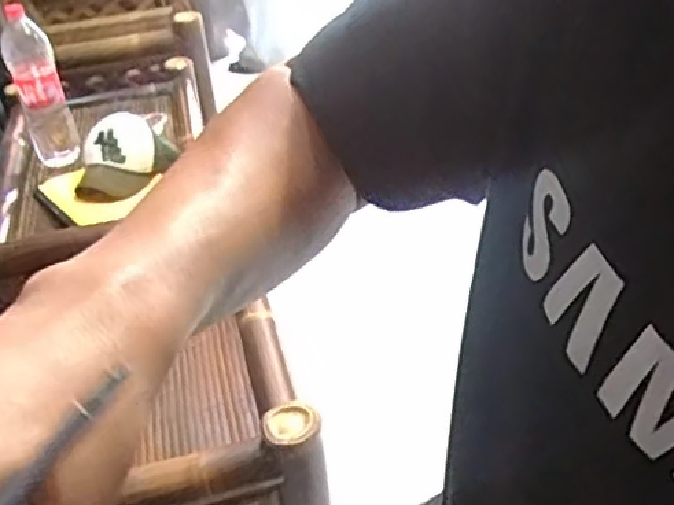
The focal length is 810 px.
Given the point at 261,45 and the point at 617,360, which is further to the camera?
the point at 261,45

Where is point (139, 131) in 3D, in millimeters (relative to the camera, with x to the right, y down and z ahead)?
(-363, -223, 1505)

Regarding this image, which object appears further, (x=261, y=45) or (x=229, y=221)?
(x=261, y=45)

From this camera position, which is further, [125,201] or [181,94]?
[181,94]

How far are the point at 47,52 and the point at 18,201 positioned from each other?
0.281 meters

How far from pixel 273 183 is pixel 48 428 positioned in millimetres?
183

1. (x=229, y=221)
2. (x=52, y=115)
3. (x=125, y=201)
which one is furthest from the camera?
(x=52, y=115)

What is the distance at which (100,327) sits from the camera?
0.231m

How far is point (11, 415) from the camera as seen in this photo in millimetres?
190

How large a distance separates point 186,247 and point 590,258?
134 millimetres

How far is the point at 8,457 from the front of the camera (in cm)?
17.8

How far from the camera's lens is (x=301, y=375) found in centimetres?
87.3

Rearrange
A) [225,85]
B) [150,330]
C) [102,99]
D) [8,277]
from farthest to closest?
[225,85]
[102,99]
[8,277]
[150,330]

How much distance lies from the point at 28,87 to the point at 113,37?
1.643 feet

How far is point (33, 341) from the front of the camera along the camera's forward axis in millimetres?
220

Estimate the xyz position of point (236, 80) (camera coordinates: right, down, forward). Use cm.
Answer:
(-31.7, -54.6, 259.7)

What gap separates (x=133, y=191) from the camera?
4.726 ft

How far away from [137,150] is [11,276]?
1.172ft

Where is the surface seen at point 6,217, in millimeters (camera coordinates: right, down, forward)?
(-600, -63, 1487)

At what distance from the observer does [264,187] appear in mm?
345

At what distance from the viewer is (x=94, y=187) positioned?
143.4 centimetres

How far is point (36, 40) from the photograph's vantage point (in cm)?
149.6

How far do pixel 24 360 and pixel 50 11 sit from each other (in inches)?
84.70
